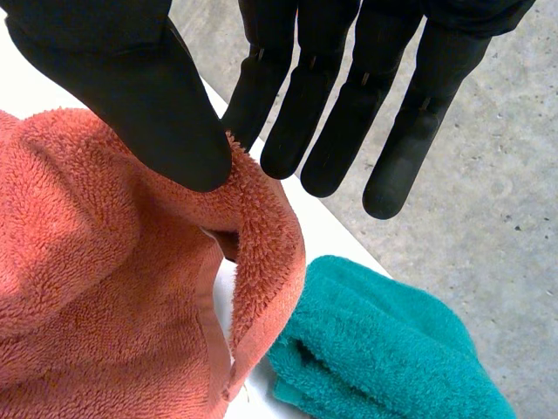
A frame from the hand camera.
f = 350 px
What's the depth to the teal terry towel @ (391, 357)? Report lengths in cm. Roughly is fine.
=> 21
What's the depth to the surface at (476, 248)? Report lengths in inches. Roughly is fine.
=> 23
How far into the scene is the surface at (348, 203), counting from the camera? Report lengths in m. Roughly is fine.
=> 0.62
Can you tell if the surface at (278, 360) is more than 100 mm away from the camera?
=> yes
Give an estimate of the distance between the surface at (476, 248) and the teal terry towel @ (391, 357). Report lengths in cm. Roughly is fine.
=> 45
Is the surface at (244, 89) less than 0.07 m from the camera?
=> no
